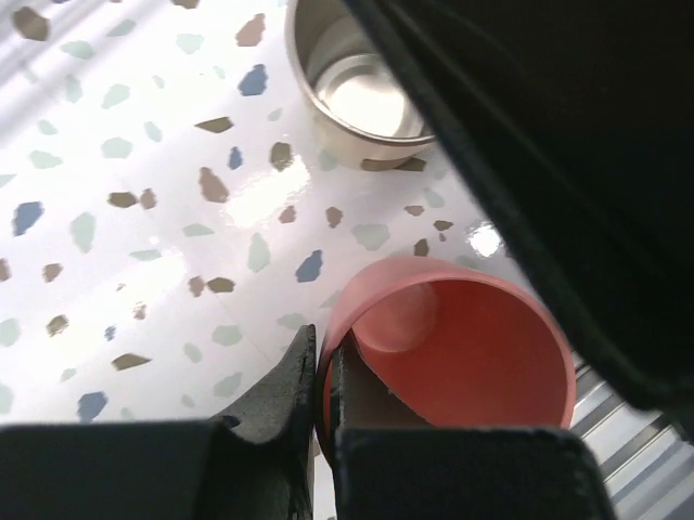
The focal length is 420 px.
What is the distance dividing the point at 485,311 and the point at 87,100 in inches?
8.70

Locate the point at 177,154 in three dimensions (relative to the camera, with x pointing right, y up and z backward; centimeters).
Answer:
(-9.2, 5.7, -21.9)

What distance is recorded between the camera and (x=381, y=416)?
2.92 inches

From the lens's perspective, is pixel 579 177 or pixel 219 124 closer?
pixel 579 177

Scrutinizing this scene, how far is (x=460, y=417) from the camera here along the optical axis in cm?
16.1

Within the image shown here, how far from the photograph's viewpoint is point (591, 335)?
0.040m

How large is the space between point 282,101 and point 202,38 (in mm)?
52

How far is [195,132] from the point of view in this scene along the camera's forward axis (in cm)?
22.0

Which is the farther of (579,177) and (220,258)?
(220,258)

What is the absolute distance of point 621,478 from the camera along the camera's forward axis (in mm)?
244

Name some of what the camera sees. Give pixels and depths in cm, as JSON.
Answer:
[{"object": "coral-pink cup", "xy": [467, 363], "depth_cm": 18.3}]

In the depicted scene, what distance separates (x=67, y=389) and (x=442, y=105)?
247mm

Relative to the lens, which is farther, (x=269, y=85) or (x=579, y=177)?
(x=269, y=85)

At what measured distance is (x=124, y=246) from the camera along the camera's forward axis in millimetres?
217

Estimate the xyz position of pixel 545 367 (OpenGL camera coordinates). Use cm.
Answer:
(6.4, -3.5, -14.1)

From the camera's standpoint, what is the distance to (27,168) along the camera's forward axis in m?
0.212

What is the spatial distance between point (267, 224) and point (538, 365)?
14.6 centimetres

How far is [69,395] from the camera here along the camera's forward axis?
21.6cm
